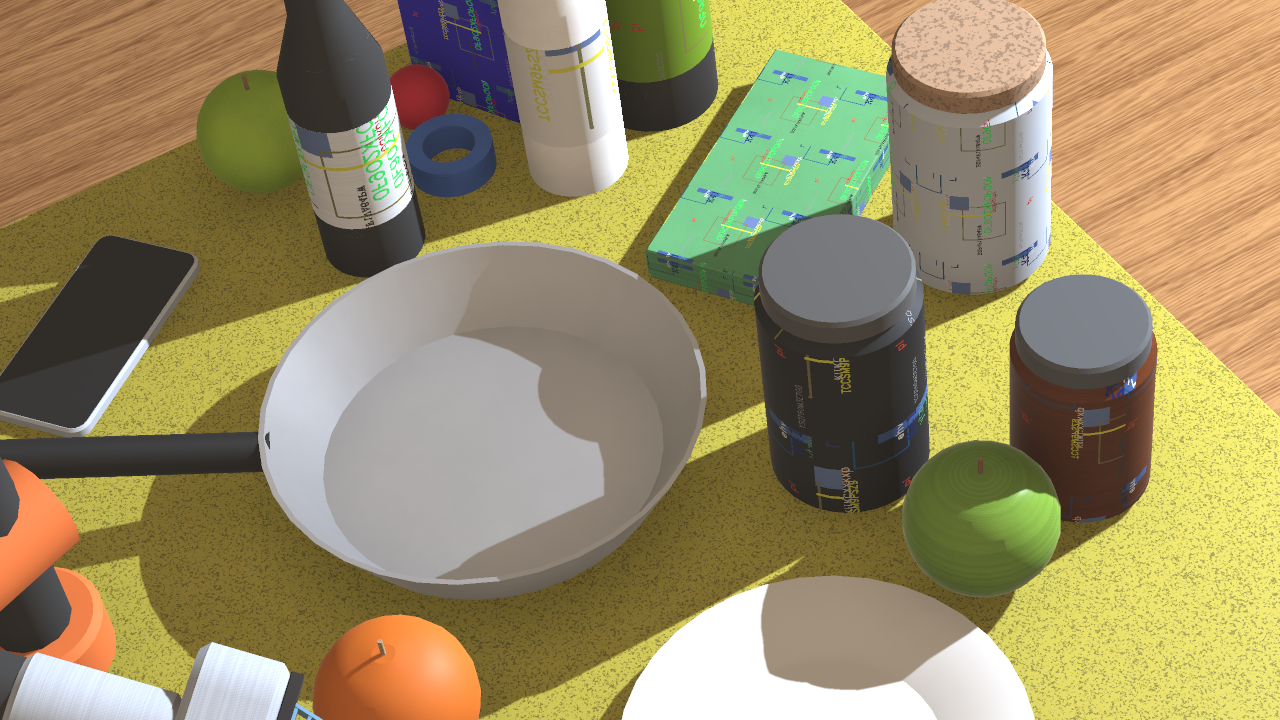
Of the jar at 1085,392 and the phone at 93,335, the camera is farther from the phone.
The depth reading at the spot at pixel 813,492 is 1.38 m.
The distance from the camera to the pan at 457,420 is 1.46 m.
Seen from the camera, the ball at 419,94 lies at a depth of 1.60 m.
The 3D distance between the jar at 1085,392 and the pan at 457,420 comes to 0.36 m.
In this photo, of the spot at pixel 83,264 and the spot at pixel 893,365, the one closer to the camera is the spot at pixel 893,365.
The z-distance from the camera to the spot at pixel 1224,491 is 1.38 m.
